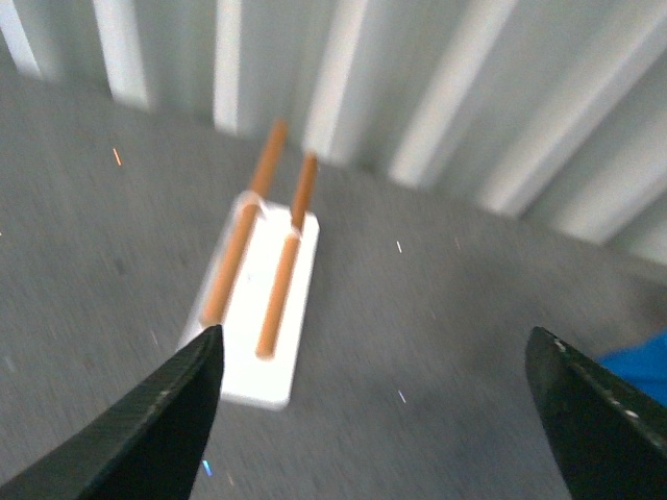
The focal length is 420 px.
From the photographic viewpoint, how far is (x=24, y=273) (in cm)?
40.5

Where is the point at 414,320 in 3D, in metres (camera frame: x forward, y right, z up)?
(0.497, 0.097, -0.076)

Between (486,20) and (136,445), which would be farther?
(486,20)

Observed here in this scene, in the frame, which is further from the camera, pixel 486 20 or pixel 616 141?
pixel 616 141

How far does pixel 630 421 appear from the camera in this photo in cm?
7.0

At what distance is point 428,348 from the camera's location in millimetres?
477

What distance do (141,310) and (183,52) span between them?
1.243 ft

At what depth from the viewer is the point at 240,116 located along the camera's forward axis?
607 mm

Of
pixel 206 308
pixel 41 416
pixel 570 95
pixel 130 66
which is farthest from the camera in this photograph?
pixel 130 66

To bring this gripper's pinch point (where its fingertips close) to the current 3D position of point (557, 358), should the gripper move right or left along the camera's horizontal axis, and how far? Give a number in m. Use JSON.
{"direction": "right", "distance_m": 0.039}

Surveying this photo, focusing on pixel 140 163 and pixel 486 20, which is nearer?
pixel 486 20

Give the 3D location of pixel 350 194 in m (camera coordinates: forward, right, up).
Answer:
(0.619, 0.026, 0.092)

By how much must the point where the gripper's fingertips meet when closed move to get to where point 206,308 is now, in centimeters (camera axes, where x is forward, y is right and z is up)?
(18.2, -9.5, -1.5)

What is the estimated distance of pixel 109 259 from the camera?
43.9 cm

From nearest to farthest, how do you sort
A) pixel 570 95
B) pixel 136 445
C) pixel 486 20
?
pixel 136 445 → pixel 486 20 → pixel 570 95

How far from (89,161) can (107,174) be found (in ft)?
0.11

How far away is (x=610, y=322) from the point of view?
590 mm

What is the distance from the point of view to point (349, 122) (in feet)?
1.94

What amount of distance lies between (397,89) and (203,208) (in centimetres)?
30.7

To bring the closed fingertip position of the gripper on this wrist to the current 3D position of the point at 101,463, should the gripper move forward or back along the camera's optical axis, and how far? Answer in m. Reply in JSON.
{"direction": "back", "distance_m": 0.043}

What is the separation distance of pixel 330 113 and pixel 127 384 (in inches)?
16.42

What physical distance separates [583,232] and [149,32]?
718 mm

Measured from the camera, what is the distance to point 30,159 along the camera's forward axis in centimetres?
49.9

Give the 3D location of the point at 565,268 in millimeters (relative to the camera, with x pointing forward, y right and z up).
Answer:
(642, 361, -19)

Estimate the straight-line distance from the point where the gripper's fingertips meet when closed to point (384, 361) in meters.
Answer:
0.36

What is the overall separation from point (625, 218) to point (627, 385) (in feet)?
2.33

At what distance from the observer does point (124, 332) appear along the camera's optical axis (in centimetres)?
39.3
